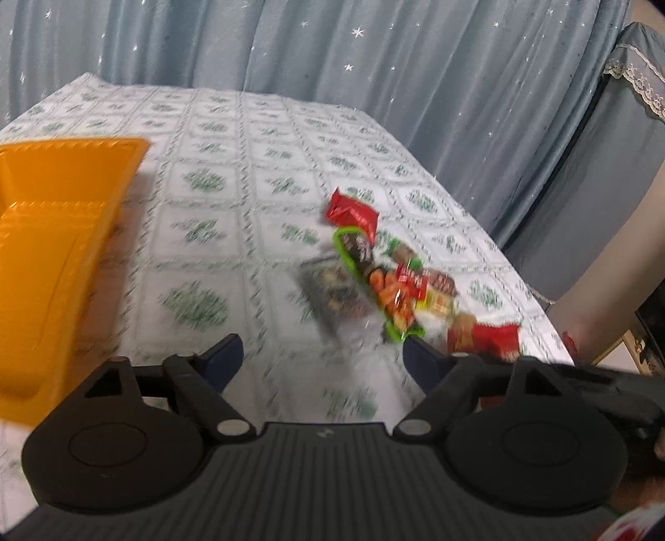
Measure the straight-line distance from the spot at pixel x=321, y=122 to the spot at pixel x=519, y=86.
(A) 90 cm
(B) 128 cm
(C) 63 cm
A
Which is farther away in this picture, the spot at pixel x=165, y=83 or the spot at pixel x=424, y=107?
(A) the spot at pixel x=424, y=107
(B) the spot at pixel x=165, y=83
A
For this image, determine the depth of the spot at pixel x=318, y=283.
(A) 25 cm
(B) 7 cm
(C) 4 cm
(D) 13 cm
A
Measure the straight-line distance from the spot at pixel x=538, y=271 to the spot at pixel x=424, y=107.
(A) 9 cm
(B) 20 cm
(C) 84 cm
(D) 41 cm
C
